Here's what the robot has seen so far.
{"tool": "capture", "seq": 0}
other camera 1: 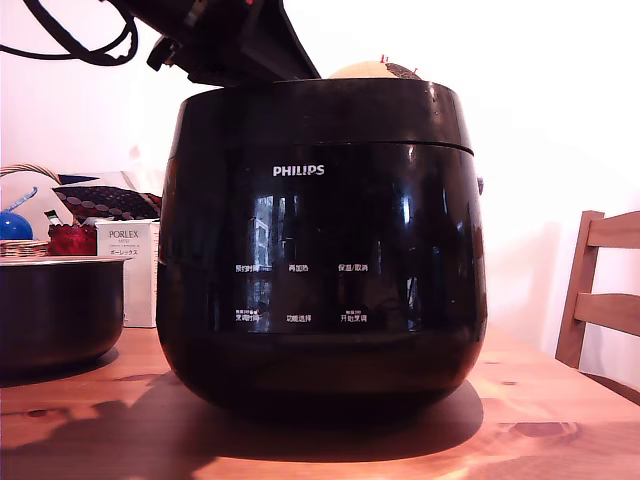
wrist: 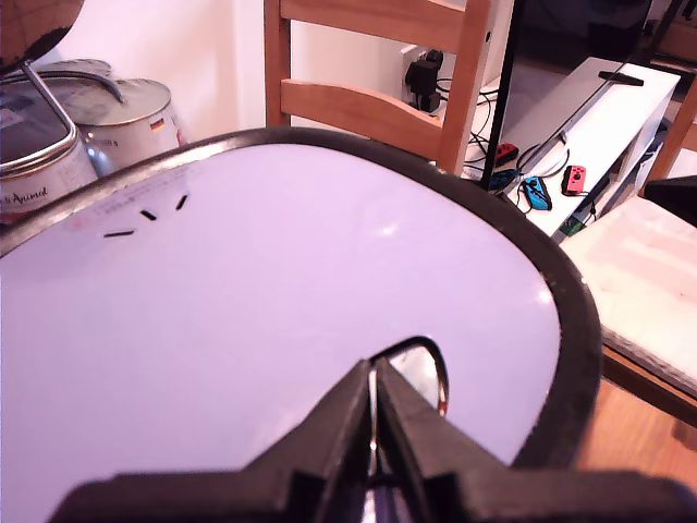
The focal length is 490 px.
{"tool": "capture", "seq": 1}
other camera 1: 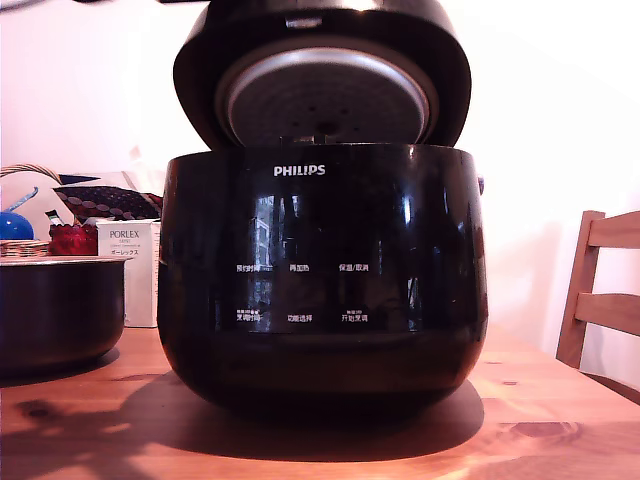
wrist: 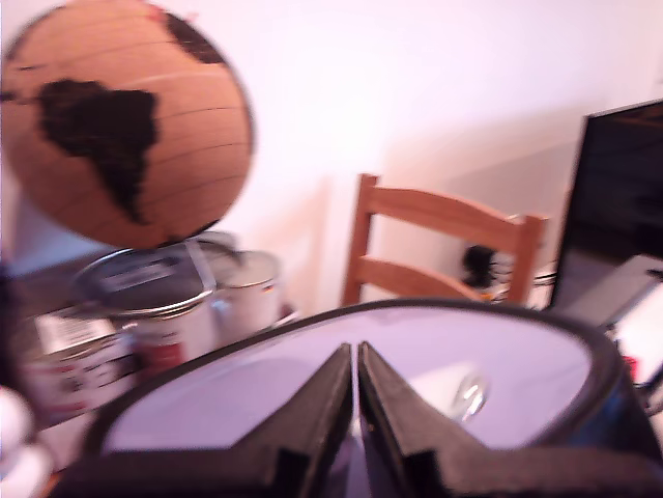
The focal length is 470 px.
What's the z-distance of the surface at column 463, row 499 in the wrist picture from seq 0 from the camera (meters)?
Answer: Looks like 0.053 m.
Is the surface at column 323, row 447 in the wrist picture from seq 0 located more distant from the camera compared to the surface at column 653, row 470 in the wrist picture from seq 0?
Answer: No
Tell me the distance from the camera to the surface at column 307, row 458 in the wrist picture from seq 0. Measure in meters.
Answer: Somewhere near 0.083 m.
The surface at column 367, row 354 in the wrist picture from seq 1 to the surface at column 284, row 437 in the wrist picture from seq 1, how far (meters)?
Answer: The distance is about 0.042 m.
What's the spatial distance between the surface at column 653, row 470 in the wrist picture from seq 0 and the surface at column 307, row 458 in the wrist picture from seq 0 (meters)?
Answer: Best guess: 0.439 m.
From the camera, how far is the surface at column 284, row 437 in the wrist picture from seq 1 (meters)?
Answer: About 0.082 m.
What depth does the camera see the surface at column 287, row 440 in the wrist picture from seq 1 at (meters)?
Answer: About 0.081 m.
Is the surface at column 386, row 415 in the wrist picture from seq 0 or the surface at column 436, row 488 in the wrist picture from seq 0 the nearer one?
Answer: Going with the surface at column 436, row 488 in the wrist picture from seq 0.
